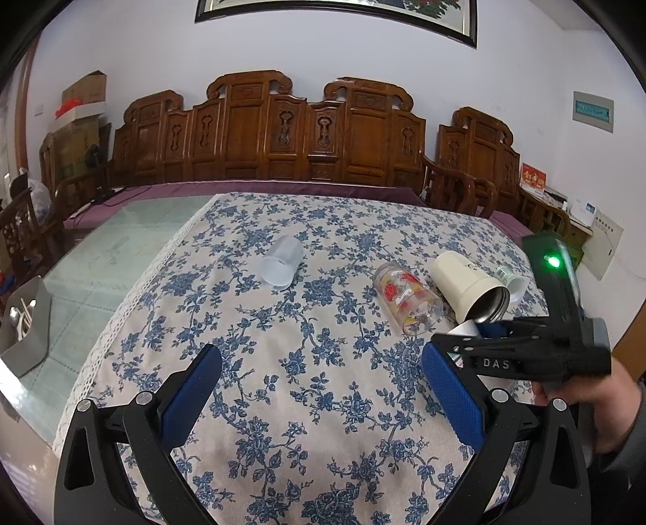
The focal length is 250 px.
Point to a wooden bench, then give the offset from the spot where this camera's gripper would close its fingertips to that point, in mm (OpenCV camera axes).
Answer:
(282, 133), offset (-223, -828, 1094)

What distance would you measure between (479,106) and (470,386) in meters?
1.840

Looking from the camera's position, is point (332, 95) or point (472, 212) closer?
point (472, 212)

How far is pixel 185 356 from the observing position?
260mm

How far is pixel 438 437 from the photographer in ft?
0.656

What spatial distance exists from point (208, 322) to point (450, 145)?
5.237 ft

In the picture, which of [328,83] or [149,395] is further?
[328,83]

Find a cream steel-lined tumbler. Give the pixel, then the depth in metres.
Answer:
(468,286), 0.307 metres

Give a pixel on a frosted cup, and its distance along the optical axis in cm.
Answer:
(281, 261), 36.3 cm

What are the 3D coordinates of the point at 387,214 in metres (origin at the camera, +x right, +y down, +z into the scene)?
(0.187, -0.173, 0.683)

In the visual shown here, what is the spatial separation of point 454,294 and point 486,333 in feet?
0.378

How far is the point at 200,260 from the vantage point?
1.393ft

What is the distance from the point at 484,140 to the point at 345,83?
960 millimetres

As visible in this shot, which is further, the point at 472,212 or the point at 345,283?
the point at 472,212

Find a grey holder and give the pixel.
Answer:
[28,323]

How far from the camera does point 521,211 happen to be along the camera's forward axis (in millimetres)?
1263

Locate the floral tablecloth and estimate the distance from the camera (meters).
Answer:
[282,323], 0.325 meters

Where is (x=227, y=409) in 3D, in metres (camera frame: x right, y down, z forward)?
(-0.098, 0.139, 0.216)

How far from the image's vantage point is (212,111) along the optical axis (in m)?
1.141

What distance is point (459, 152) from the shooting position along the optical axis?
125.6cm

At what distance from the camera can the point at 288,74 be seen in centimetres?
108.6

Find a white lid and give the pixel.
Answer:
(517, 284)

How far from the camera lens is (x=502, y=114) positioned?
1.110 meters
